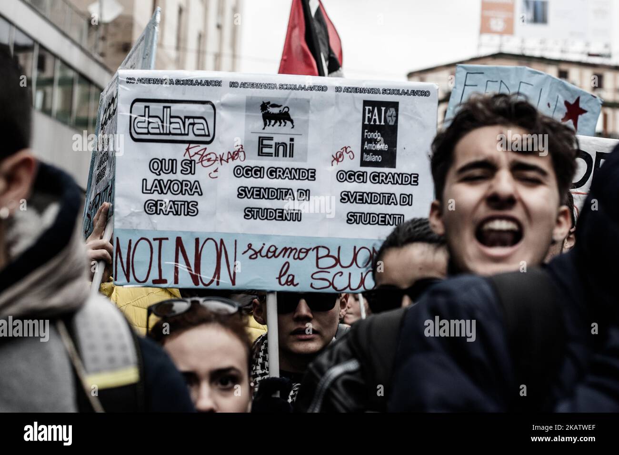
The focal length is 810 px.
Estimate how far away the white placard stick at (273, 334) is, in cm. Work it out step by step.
Edge pixels: (271, 292), (274, 377)
Physical size ≈ 35.8 cm
Apparent size = √((274 - 271)² + (377 - 292)²) = 85 px
Depth = focal length · physical size / apparent size = 810 · 35.8 / 85 = 341.2 cm
